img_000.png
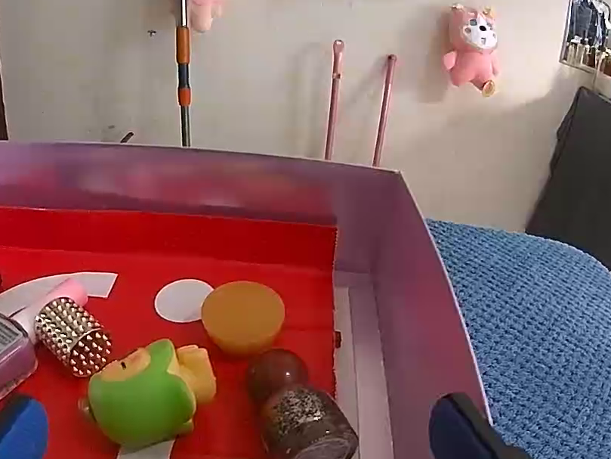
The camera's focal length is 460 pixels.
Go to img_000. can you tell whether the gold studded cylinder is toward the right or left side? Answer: left
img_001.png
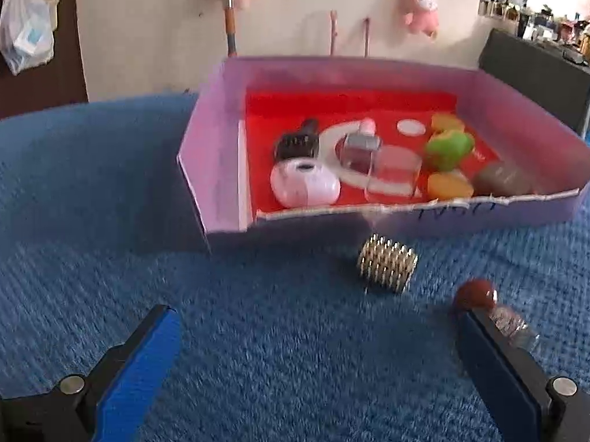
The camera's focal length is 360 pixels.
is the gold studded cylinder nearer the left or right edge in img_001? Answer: right
